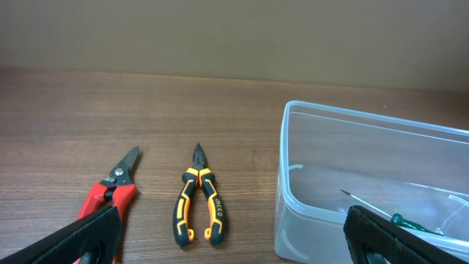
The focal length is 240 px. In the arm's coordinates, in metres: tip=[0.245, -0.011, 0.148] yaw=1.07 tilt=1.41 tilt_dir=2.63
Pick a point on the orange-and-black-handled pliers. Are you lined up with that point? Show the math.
Orange-and-black-handled pliers: at (198, 176)
Spot straight below the gripper: below the image
Offset right in the image ≈ -0.033 m
Offset up in the image ≈ 0.163 m
Image right, in the arm's axes = (cos(yaw), sin(yaw)) = (cos(1.07), sin(1.07)) = (0.480, 0.877)
Image up, in the arm's axes = (-sin(yaw), cos(yaw)) = (-0.877, 0.480)
Move = offset right * image right + offset up * image up = -0.033 * (0.480, 0.877) + 0.163 * (-0.877, 0.480) = (-0.159, 0.049) m
Target = tip + move = (0.245, -0.011) + (-0.159, 0.049) = (0.086, 0.038) m
Length of the move = sqrt((-0.159)^2 + 0.049^2) = 0.166 m
Lined up (within 0.02 m)? 0.166 >= 0.02, so no
